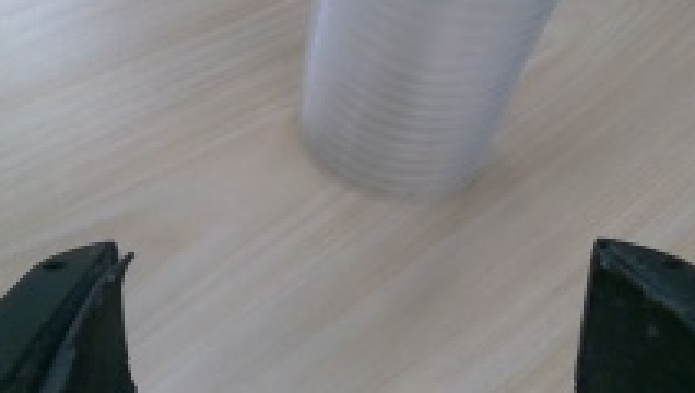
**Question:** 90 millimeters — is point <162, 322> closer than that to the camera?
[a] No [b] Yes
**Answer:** a

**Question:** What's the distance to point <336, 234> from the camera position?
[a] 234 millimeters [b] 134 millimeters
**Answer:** a

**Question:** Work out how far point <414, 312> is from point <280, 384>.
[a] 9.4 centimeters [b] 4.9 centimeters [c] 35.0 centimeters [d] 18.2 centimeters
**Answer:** b

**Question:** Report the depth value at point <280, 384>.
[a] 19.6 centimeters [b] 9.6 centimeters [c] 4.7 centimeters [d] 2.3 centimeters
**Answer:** a

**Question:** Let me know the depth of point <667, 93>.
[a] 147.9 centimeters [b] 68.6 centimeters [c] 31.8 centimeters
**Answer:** c

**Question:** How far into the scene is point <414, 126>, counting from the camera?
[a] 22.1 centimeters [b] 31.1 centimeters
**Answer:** a

